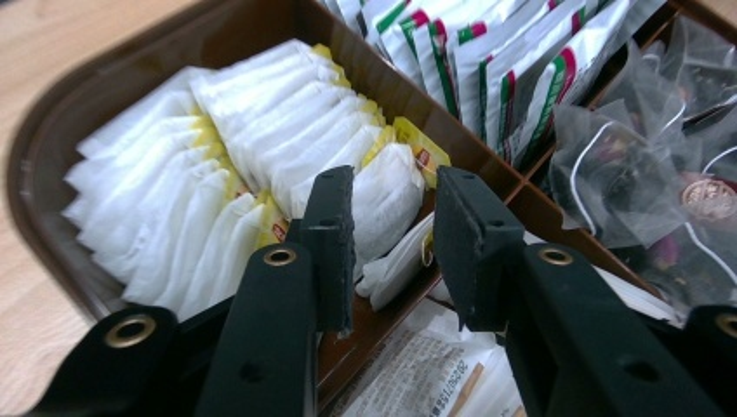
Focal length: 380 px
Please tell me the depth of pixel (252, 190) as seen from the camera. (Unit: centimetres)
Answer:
14.6 cm
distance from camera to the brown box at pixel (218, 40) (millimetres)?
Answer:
149 mm
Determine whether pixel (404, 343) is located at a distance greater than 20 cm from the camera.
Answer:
No
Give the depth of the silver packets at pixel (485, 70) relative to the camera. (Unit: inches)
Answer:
5.4 in
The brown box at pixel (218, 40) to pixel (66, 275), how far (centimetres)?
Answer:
10.0 cm
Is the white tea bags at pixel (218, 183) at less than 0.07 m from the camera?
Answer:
No
